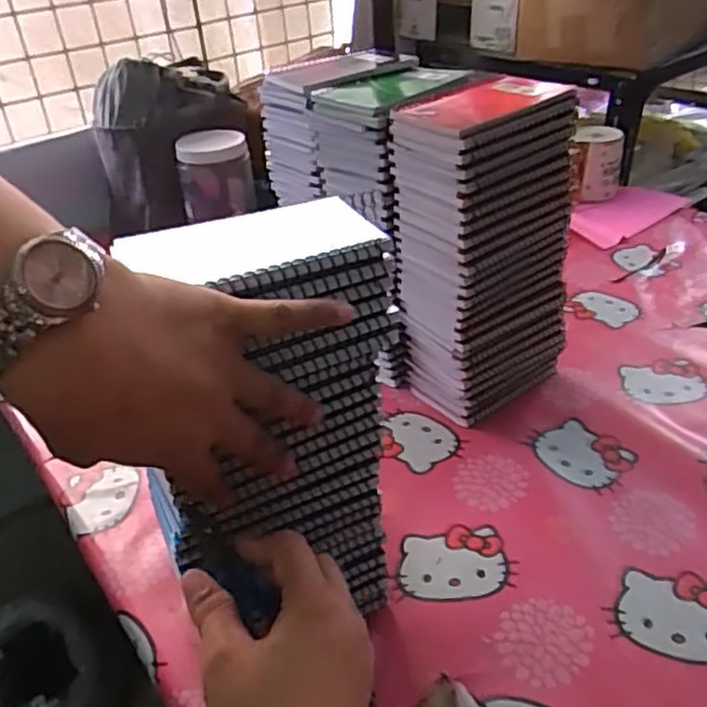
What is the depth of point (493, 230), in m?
0.589
